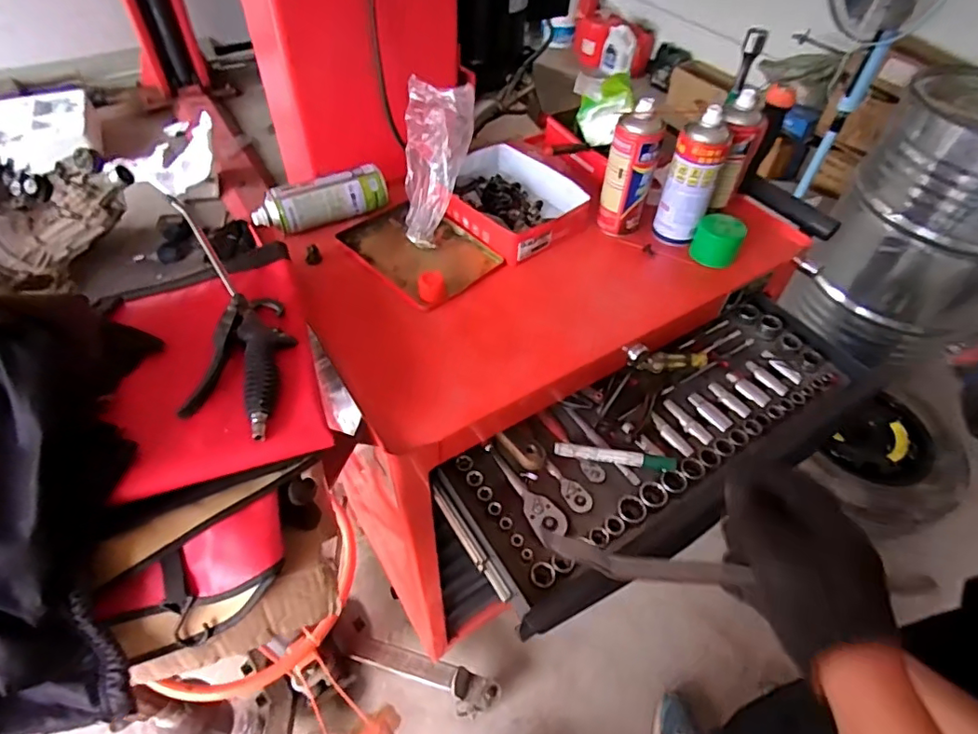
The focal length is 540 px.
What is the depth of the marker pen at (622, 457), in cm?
65.5
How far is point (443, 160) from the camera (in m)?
0.719
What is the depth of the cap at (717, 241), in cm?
76.2
